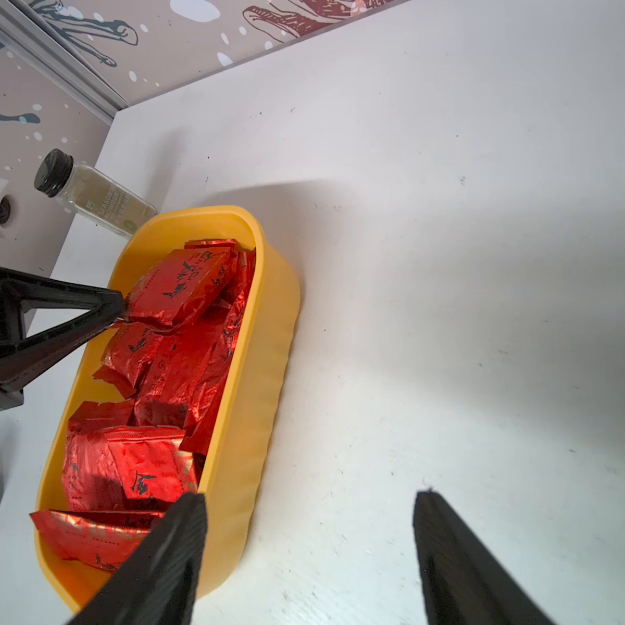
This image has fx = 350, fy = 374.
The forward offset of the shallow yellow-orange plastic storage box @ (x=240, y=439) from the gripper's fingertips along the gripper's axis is 8.7 cm.
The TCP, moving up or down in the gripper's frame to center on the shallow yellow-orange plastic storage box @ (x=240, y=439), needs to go 6.5 cm down.
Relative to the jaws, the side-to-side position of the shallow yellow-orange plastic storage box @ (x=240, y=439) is 3.9 cm to the left.
